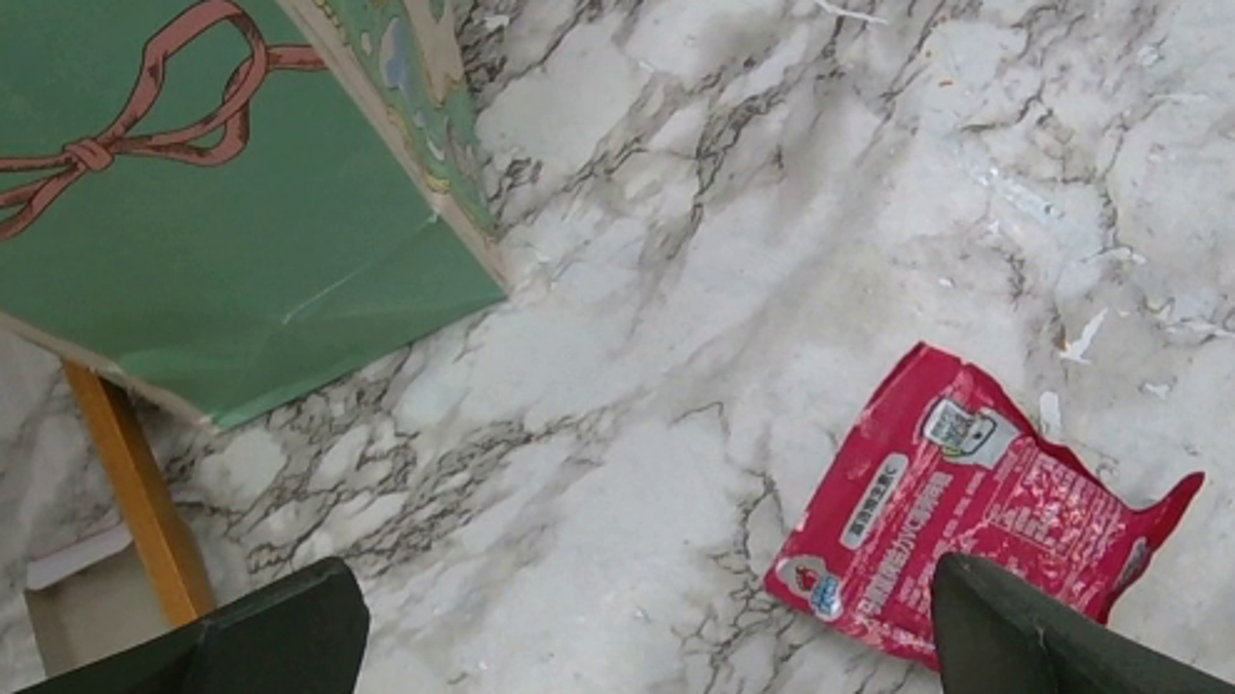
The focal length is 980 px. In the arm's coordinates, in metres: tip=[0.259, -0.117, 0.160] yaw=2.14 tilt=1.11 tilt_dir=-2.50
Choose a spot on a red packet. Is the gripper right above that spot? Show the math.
Red packet: at (941, 470)
Spot straight below the gripper: (731, 631)
Gap right in the picture ≈ 0.063 m
Gap up in the picture ≈ 0.044 m
Picture right, in the arm's axes = (cos(yaw), sin(yaw)) = (cos(2.14), sin(2.14)) = (-0.539, 0.842)
Picture up, in the arm's axes = (-sin(yaw), cos(yaw)) = (-0.842, -0.539)
Move = gap right × picture right + gap up × picture up = 0.063 × (-0.539, 0.842) + 0.044 × (-0.842, -0.539) = (-0.071, 0.029) m
New position = tip + move = (0.259, -0.117) + (-0.071, 0.029) = (0.188, -0.088) m
Distance to move = √((-0.071)² + 0.029²) = 0.077 m
Lined up (within 0.02 m)? 0.077 ≥ 0.02, so no
